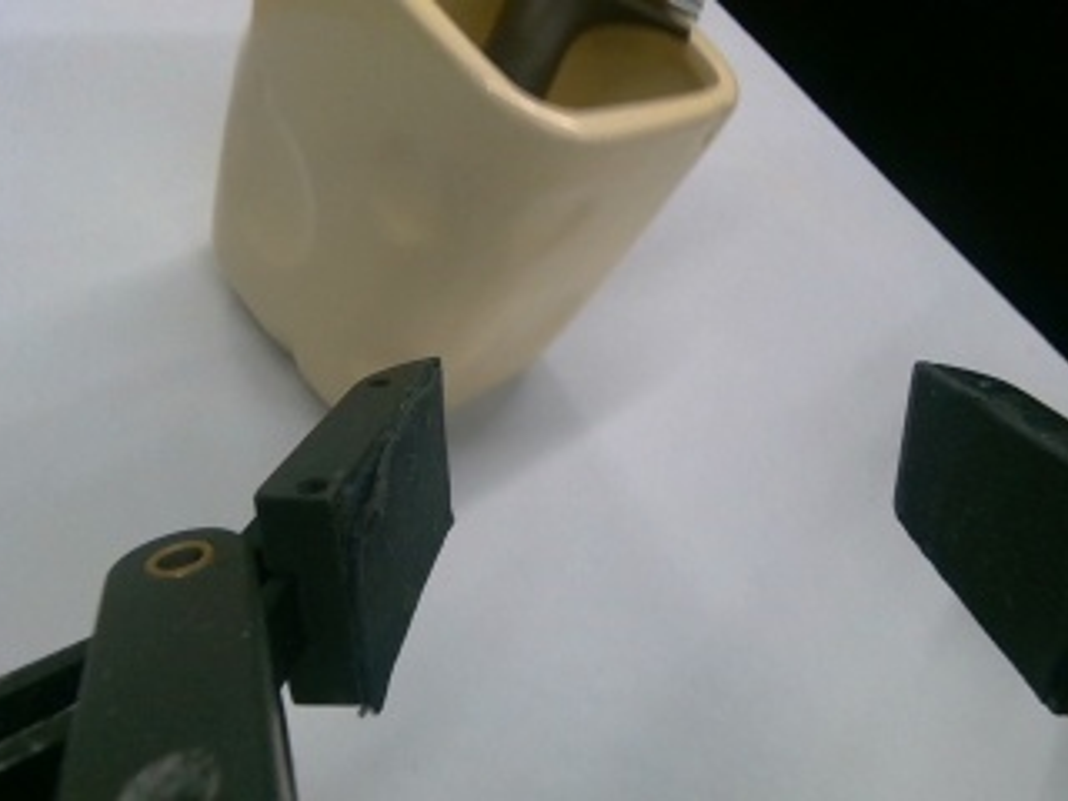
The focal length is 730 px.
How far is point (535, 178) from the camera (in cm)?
12.7
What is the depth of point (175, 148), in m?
0.219
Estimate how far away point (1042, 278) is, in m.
1.057
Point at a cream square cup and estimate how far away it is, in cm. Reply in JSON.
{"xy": [442, 201], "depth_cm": 13.4}
